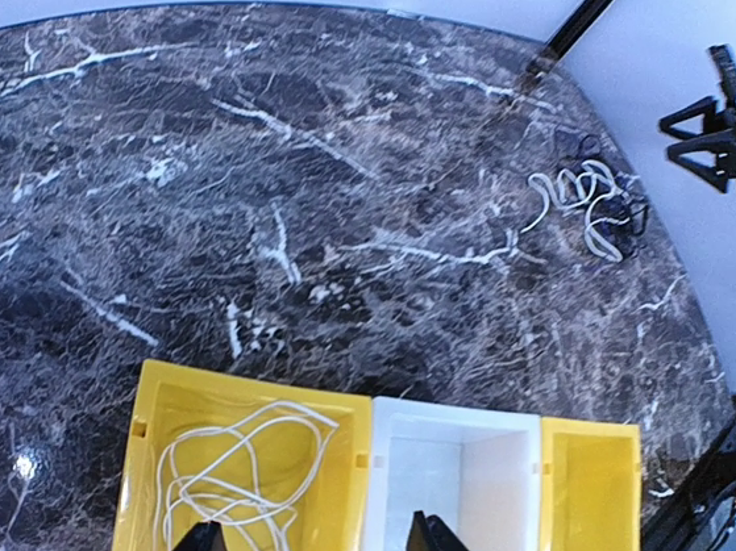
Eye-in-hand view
Input: On which side should I place a label so it sits over the yellow bin located at (x=188, y=395), right or left?
Output: left
Input: After a horizontal flip of this frame, like a selfie preview, where would the yellow bin located at (x=188, y=395) appear: right or left?
Output: right
